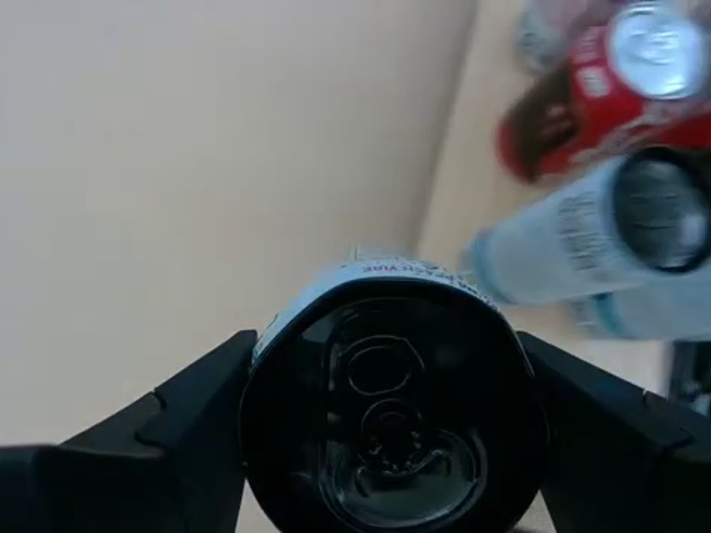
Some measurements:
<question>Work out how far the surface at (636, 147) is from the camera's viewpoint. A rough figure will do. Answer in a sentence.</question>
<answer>That's 0.29m.</answer>
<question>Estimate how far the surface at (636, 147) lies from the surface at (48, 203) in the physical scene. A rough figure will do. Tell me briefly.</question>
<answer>Best guess: 0.41m.</answer>
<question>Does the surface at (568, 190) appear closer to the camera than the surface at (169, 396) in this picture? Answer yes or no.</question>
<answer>No</answer>
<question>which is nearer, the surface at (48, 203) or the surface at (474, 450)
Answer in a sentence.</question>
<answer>The surface at (474, 450) is in front.</answer>
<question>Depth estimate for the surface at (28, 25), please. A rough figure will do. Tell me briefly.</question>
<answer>0.37m or so.</answer>
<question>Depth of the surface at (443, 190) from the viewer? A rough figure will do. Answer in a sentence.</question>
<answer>Its depth is about 0.37m.</answer>
